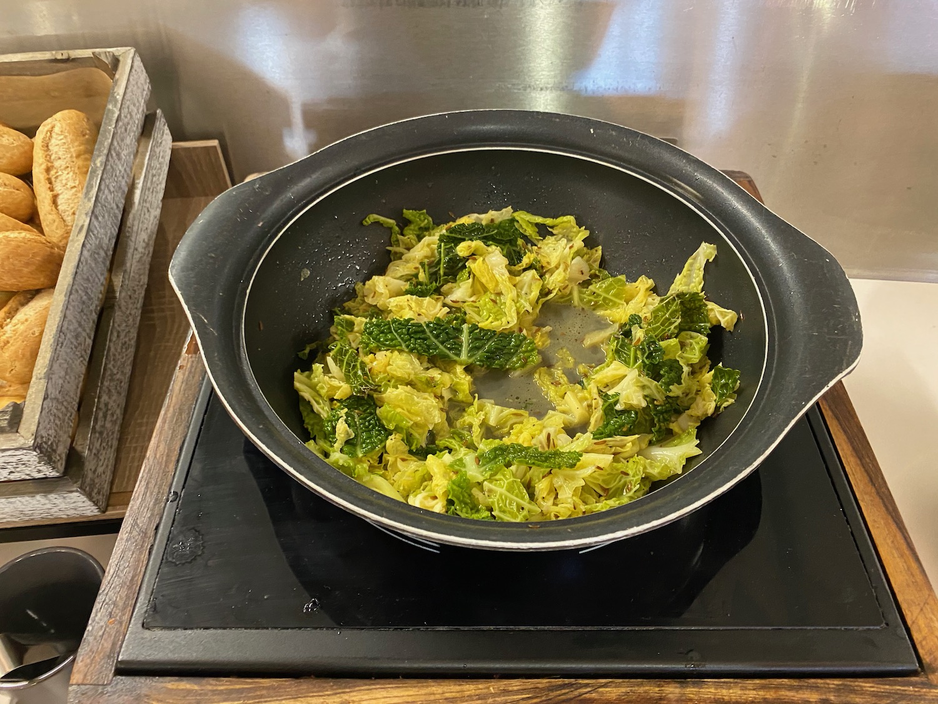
the crusty baguette roll @ (x=62, y=170) vs the black induction hotplate, which is further away
=> the crusty baguette roll
Depth to the cooked savoy cabbage, please. A rough figure will do. Spell it out.
=> twenty-two inches
So how far is the crusty baguette roll @ (x=62, y=170) from the cooked savoy cabbage @ (x=493, y=324)? A rough figure will do. Spell it out.
=> thirteen inches
Check whether the distance from the camera to the spot at (x=211, y=552) is below 9 inches. (yes/no)
=> no
Compare the depth of the spot at (x=680, y=239) and the wooden slat @ (x=140, y=527); which is closer to the camera?
=> the wooden slat @ (x=140, y=527)
Need depth of the spot at (x=749, y=599) from the camera. A rough figure will do. Spell it out.
=> seventeen inches
